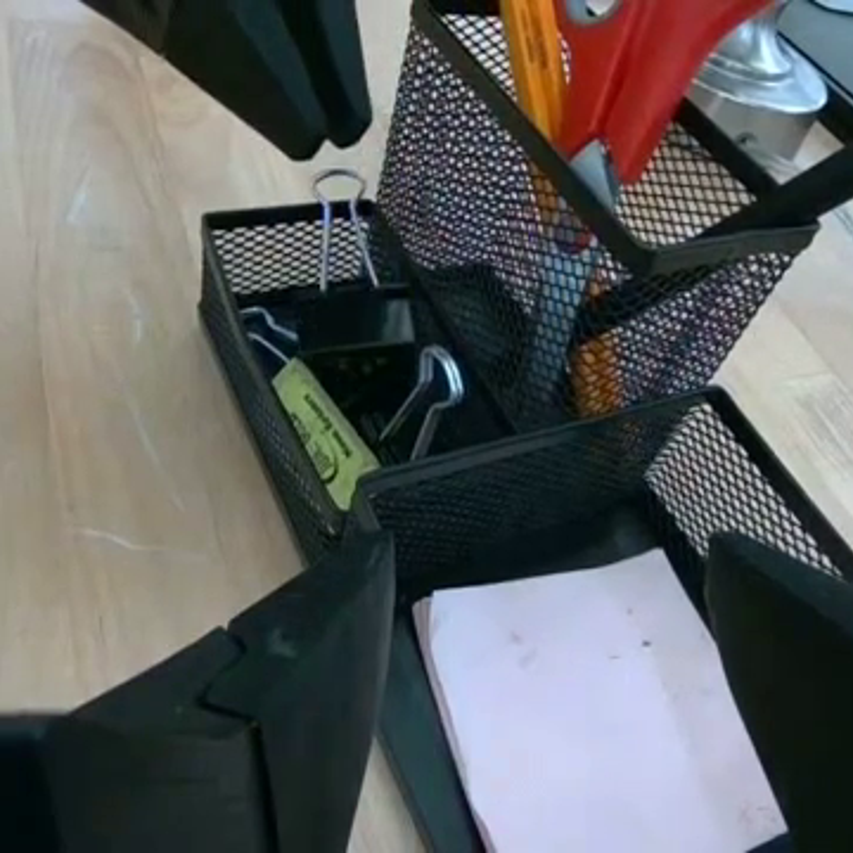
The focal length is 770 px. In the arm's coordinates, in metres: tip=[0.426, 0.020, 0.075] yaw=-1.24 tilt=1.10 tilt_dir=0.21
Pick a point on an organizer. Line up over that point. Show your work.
Organizer: pixel (685, 271)
Where the gripper would land: (436, 752)
Gap right in the picture ≈ 0.031 m
Gap up in the picture ≈ 0.065 m
Picture right, in the arm's axes = (cos(yaw), sin(yaw)) = (cos(-1.24), sin(-1.24)) = (0.325, -0.946)
Picture up, in the arm's axes = (-sin(yaw), cos(yaw)) = (0.946, 0.325)
Move = gap right × picture right + gap up × picture up = 0.031 × (0.325, -0.946) + 0.065 × (0.946, 0.325) = (0.072, -0.008) m
Target = tip + move = (0.426, 0.020) + (0.072, -0.008) = (0.498, 0.012) m
Distance to move = √(0.072² + (-0.008)²) = 0.072 m
Lined up before moving (within 0.02 m)? 0.072 ≥ 0.02, so no
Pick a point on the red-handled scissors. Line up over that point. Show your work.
Red-handled scissors: pixel (638, 46)
Where the gripper would land: (436, 752)
Gap right in the picture ≈ 0.025 m
Gap up in the picture ≈ 0.133 m
Picture right, in the arm's axes = (cos(yaw), sin(yaw)) = (cos(-1.24), sin(-1.24)) = (0.325, -0.946)
Picture up, in the arm's axes = (-sin(yaw), cos(yaw)) = (0.946, 0.325)
Move = gap right × picture right + gap up × picture up = 0.025 × (0.325, -0.946) + 0.133 × (0.946, 0.325) = (0.134, 0.020) m
Target = tip + move = (0.426, 0.020) + (0.134, 0.020) = (0.560, 0.040) m
Distance to move = √(0.134² + 0.020²) = 0.135 m
Lined up before moving (within 0.02 m)? 0.135 ≥ 0.02, so no
